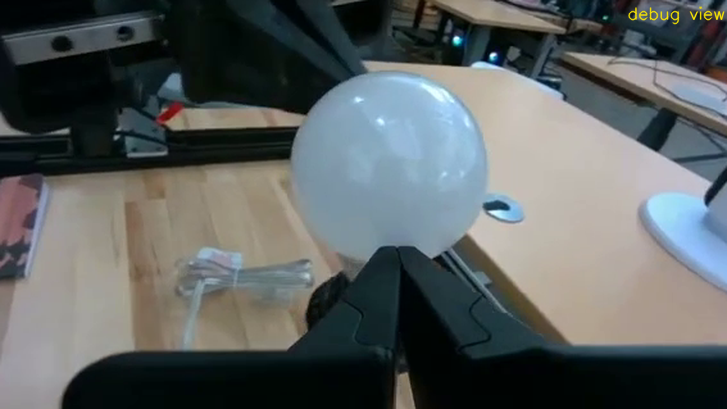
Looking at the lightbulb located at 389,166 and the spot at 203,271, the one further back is the spot at 203,271.
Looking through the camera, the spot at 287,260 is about 18.5in away.
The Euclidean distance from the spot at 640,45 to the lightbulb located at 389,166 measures 176.1in.
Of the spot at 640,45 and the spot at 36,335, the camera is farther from the spot at 640,45.
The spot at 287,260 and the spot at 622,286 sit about 17.0in from each other.
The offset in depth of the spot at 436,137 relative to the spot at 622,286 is -16.9in.
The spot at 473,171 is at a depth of 5.0in.
